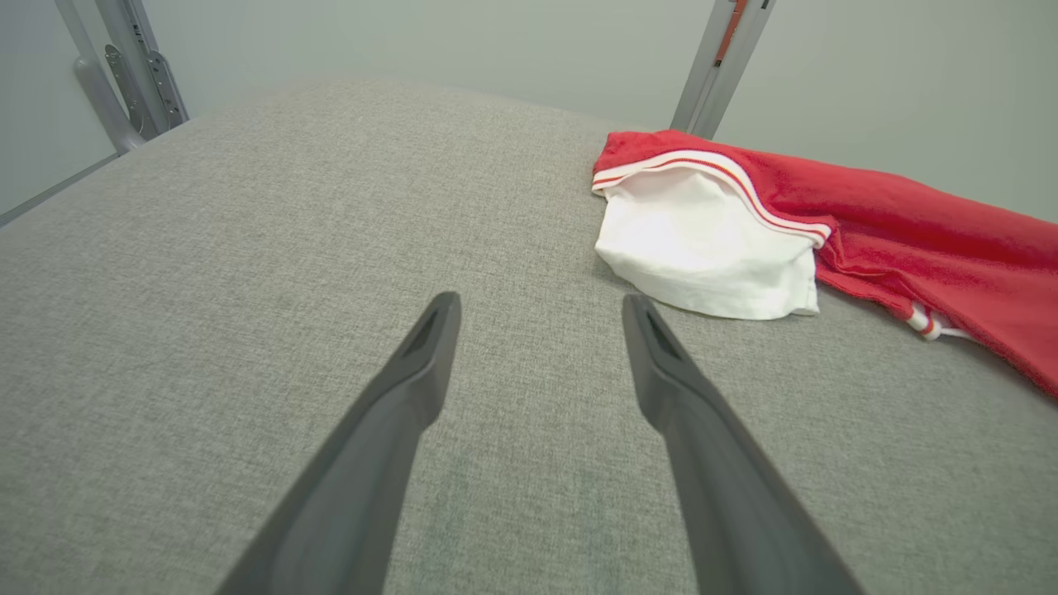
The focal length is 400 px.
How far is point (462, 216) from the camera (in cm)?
24.0
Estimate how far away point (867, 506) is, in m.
0.152
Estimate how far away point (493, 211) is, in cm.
24.6
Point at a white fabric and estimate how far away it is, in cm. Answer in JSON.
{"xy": [684, 242], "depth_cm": 21.1}
